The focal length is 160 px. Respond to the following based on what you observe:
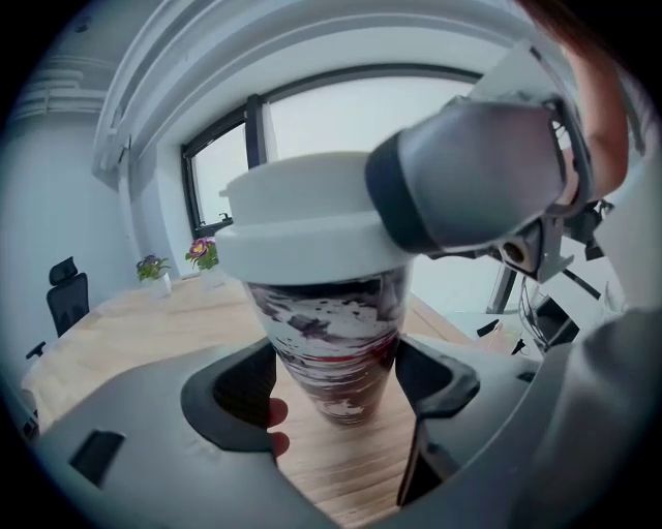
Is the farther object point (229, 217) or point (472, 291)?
point (229, 217)

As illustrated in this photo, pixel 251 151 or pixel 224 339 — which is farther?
pixel 251 151

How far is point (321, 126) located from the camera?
774 mm

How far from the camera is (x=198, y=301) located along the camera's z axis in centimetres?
34.0

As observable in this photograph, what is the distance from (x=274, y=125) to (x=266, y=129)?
0.206 ft

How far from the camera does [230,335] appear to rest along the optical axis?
8.88 inches

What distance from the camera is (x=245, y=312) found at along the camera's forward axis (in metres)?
0.287

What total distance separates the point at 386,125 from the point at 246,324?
3.623ft

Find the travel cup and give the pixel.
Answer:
[328, 347]

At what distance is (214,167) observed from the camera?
3.296 feet

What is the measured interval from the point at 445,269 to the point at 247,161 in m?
1.461

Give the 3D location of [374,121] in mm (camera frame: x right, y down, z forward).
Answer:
(237, -819, 700)

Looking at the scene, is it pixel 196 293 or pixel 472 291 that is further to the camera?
pixel 472 291

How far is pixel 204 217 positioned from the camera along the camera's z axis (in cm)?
122.5

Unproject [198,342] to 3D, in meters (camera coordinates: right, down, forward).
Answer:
(-0.240, 0.141, 0.206)

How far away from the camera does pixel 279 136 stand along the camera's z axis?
2.774 ft

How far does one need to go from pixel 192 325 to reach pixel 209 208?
55.47 inches

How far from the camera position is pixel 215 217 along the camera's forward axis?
119.2 cm
